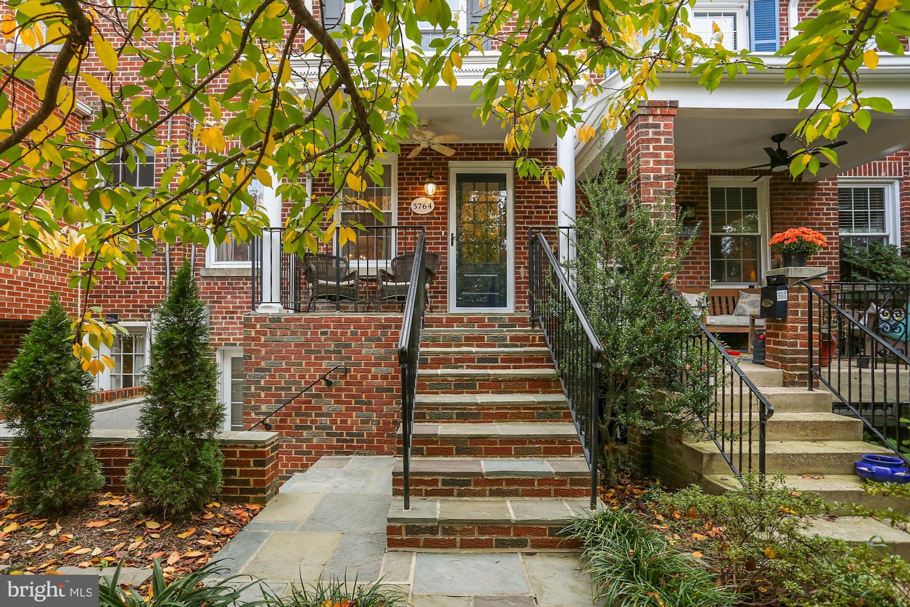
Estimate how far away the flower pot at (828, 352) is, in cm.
565.6
